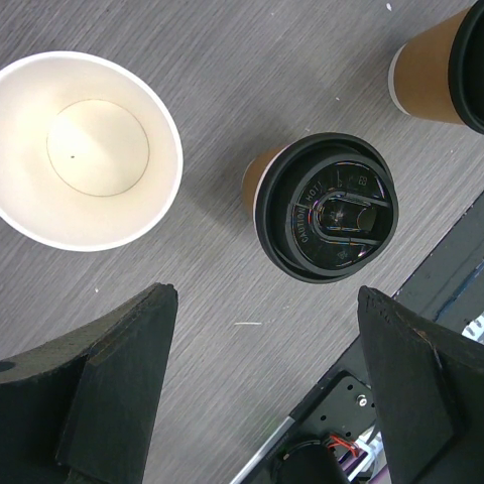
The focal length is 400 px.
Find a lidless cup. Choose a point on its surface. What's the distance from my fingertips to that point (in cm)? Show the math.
Where the fingertips would meet: at (265, 292), depth ≈ 14.9 cm
Lidless cup: at (74, 151), depth ≈ 24.9 cm
Forward = object depth - fingertip depth = 24.9 - 14.9 = 10.0 cm
Right of the fingertips ≈ -12.4 cm
Down from the fingertips ≈ -7.7 cm
Distance = sqrt(forward^2 + right^2 + down^2) = sqrt(10.0^2 + (-12.4)^2 + (-7.7)^2) = 17.7 cm
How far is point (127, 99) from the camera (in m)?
0.210
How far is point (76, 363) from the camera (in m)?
0.075
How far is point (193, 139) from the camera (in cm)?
29.0
